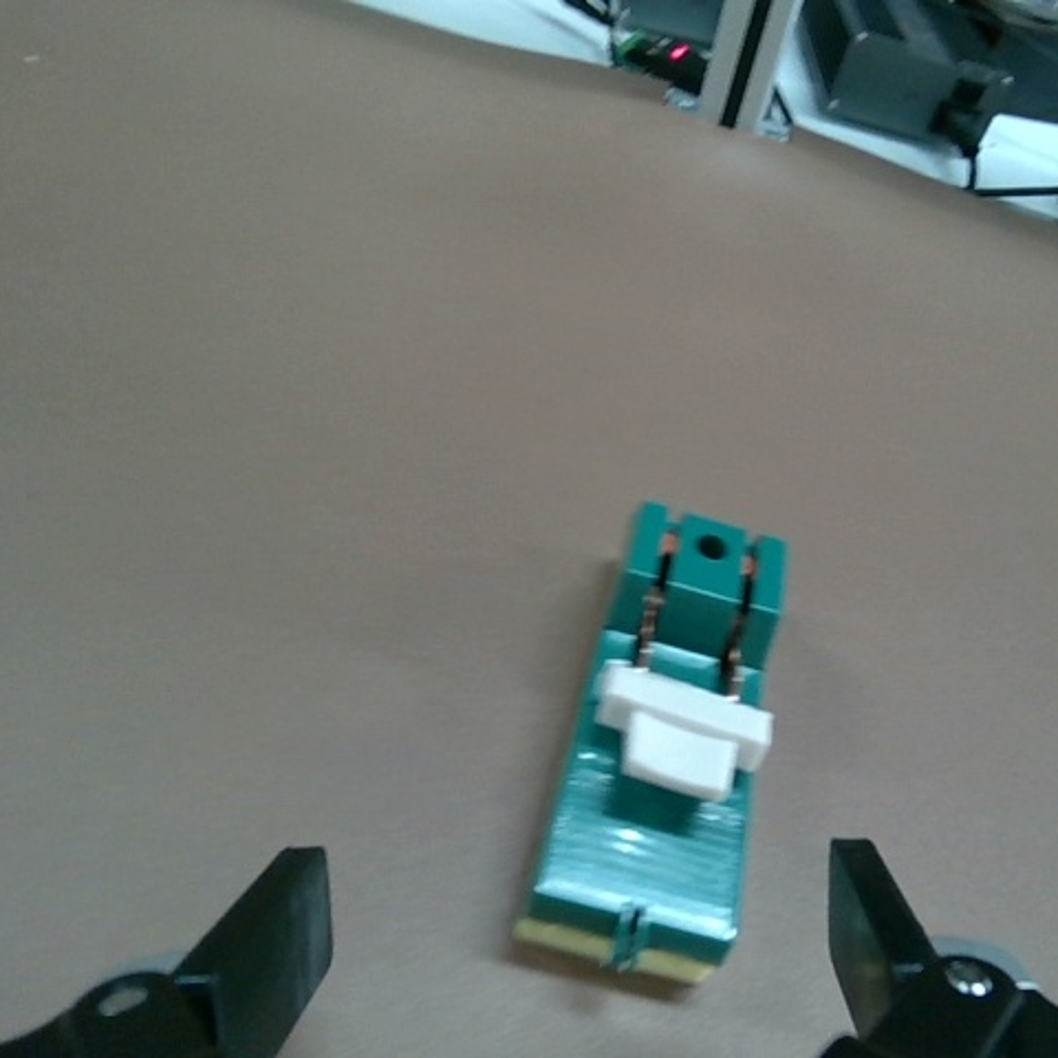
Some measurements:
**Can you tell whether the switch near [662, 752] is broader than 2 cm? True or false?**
true

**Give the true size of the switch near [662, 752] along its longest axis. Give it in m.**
roughly 0.106 m

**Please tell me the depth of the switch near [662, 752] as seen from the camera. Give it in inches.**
roughly 6.9 in

